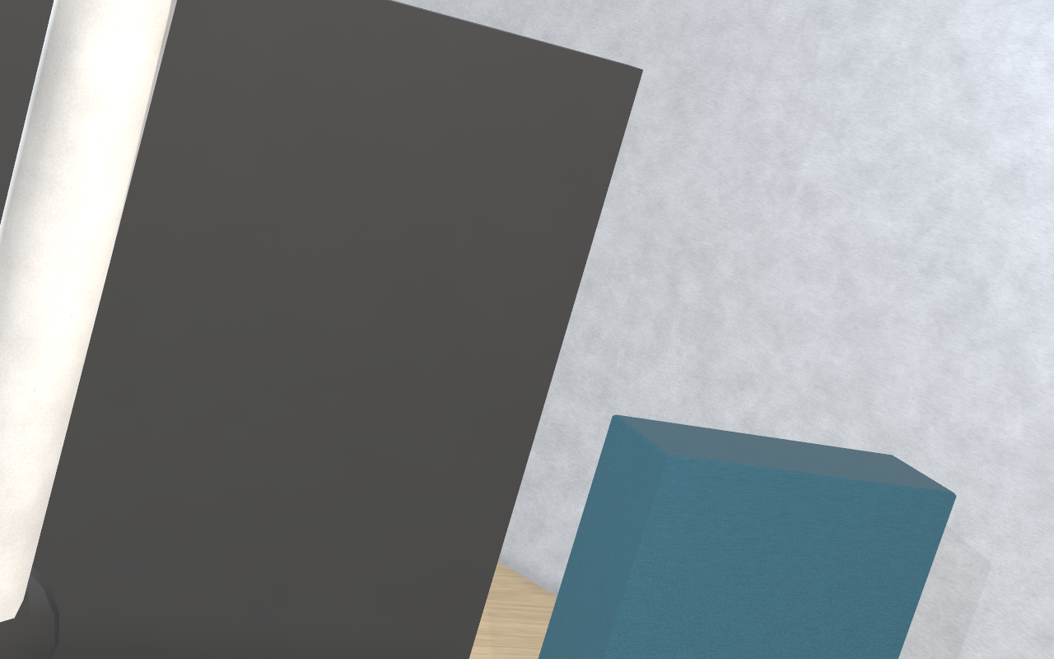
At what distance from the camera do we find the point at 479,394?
108.9 centimetres

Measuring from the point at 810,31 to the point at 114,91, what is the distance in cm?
263.2

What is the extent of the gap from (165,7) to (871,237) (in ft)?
8.289

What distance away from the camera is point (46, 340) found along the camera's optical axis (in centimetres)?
57.8

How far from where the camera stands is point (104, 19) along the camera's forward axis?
550 millimetres

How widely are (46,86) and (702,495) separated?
191.4 centimetres

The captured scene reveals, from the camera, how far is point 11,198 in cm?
57.3

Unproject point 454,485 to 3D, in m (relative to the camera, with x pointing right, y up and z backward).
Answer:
(-0.050, -0.109, -1.103)

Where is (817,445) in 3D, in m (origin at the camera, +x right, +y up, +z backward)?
(0.492, -0.196, -2.673)

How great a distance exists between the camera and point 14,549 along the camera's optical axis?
60.1 cm

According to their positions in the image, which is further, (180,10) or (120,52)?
(180,10)

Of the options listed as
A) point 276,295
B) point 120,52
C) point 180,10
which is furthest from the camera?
point 276,295

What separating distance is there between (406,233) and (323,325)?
0.265 ft

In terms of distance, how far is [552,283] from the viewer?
1.086m

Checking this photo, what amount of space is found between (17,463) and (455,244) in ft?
1.609

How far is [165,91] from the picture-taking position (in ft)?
3.064

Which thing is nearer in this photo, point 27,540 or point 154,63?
point 154,63

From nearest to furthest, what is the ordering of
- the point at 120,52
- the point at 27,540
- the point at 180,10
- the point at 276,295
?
1. the point at 120,52
2. the point at 27,540
3. the point at 180,10
4. the point at 276,295

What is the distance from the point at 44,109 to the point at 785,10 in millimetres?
2669

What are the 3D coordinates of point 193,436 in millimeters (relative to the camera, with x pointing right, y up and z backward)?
(-213, -69, -1010)

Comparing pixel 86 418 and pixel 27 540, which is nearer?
pixel 27 540

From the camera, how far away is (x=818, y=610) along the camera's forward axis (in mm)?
2567

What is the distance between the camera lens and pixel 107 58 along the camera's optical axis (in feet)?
1.819
